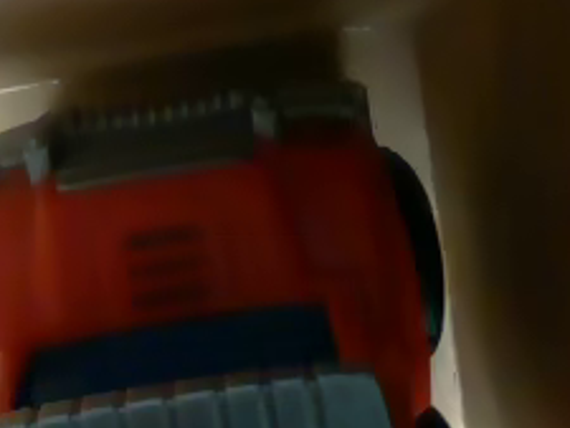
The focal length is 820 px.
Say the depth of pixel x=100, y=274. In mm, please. 88 mm.
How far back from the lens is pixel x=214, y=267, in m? 0.089 m.
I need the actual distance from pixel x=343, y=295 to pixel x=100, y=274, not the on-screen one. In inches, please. 1.0 in.
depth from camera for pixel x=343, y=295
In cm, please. 9.0 cm.
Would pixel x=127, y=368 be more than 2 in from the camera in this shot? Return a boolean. True
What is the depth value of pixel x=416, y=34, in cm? 14.8 cm.
